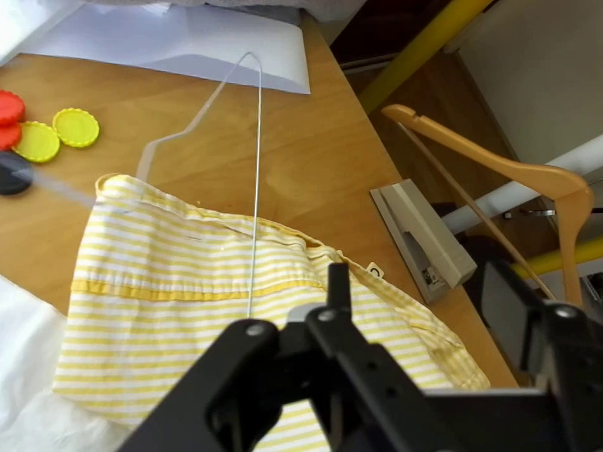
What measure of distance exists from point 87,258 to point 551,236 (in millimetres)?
1997

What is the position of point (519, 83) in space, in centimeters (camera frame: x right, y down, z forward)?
(87.9, -57.6, 179.9)

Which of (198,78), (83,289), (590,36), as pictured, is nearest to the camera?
(83,289)

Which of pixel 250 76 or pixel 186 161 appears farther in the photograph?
pixel 250 76

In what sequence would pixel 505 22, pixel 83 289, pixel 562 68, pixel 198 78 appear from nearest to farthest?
pixel 83 289 → pixel 198 78 → pixel 562 68 → pixel 505 22

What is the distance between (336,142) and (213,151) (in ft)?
0.478

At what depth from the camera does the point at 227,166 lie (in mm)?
444

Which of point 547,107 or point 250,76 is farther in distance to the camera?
point 547,107

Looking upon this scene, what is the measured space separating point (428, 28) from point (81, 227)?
98.0cm

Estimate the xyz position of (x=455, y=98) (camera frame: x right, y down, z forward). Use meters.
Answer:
(0.661, -0.546, 1.934)

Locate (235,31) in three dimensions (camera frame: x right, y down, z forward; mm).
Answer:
(-64, -193, 465)

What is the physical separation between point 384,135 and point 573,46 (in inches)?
29.50

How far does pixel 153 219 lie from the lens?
36.3 centimetres

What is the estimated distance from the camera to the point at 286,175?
0.472 metres

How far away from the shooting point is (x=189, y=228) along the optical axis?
15.10 inches

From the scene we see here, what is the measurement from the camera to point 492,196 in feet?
2.271

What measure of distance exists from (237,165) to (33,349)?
0.223m

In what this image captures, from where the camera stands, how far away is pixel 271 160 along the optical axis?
0.469m

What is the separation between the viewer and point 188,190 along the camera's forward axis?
1.365ft

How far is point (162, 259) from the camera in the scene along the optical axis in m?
0.363

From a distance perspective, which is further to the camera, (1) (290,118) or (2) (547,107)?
(2) (547,107)

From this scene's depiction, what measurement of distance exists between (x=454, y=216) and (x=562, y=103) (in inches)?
48.61

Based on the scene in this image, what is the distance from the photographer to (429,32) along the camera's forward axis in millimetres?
1085
